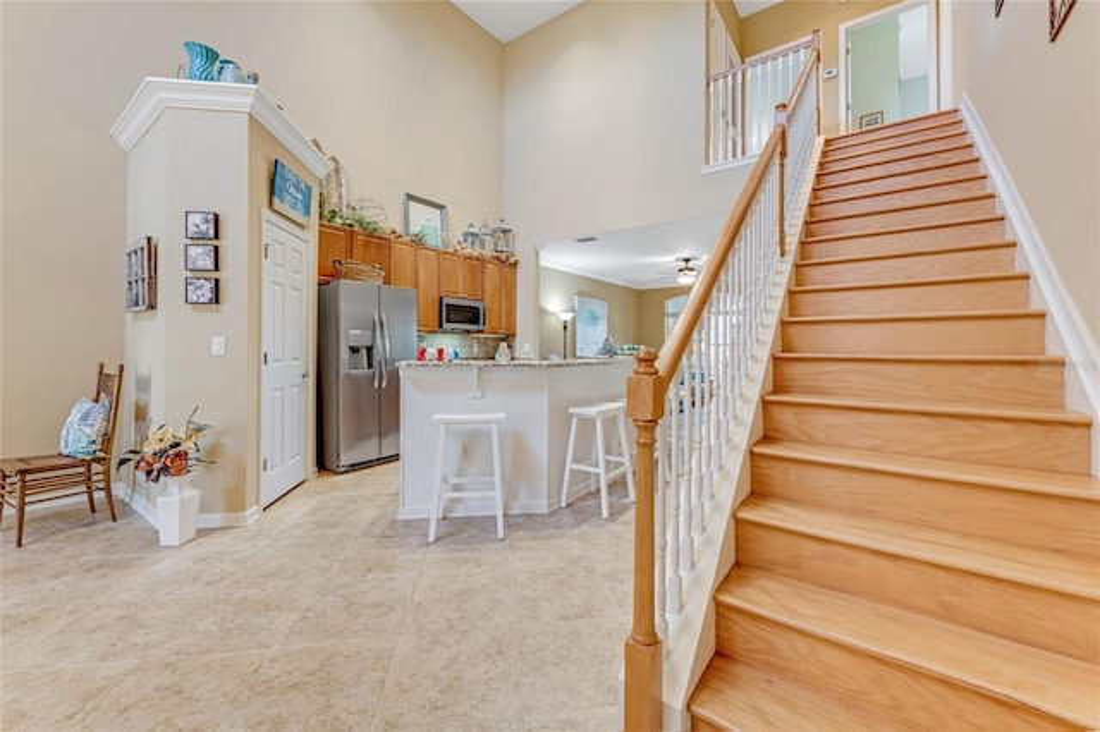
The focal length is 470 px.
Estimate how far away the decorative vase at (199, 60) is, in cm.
299.2
